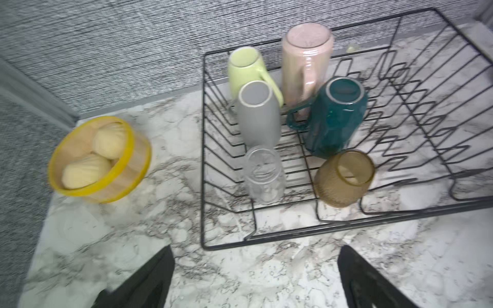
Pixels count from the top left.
Query: Please report the distance between the lens and the pink mug at (309, 39). Give it in centimeters.
Result: 27.1 cm.
Query: Please report the distance between the lens and the dark teal mug at (338, 104). Give it in centimeters.
Result: 22.0 cm.
Query: Please report the distance between the lens and the dish rack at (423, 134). Give it in centimeters.
Result: 33.2 cm.
Query: Does the pink mug at (309, 39) appear on the left or right relative to the tool tip?
Result: Right.
Query: Align with the dish rack: left or right?
Result: Right.
Query: Which way should the end effector shift to line up with the dark teal mug at (338, 104), left or right?
Result: Right.
